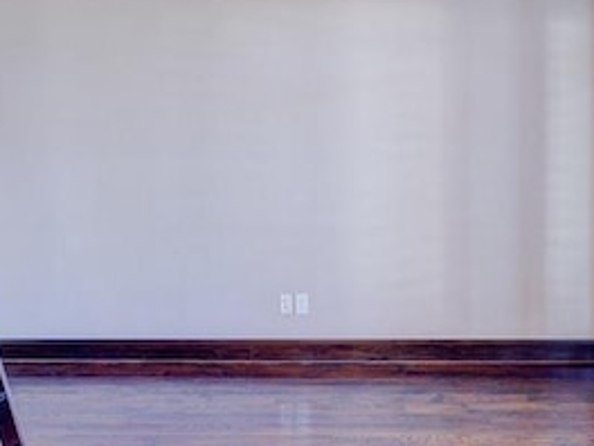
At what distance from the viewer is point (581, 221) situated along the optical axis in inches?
165

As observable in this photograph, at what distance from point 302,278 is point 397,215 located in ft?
2.17

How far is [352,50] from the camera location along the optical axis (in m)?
4.18

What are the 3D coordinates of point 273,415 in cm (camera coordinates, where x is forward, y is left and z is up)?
(359, 11, -93)

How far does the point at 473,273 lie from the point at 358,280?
2.20 ft

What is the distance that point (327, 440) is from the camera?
3256 mm

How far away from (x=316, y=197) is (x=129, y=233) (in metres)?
1.10

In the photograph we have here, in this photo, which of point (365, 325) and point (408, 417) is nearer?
point (408, 417)

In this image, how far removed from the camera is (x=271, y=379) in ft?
13.8

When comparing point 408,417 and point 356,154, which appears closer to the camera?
point 408,417

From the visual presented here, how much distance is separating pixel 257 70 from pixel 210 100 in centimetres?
32

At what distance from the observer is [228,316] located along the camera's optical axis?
4.31m

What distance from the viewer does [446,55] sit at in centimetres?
417

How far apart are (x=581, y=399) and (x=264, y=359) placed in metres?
1.74

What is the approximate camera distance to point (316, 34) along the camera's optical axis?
4.19m

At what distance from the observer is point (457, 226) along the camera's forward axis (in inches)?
166

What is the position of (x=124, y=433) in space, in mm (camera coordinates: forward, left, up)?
(3387, 768, -944)

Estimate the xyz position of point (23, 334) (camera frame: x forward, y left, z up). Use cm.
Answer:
(436, 157, -64)

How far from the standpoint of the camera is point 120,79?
14.0ft

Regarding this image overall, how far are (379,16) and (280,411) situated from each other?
7.37 ft
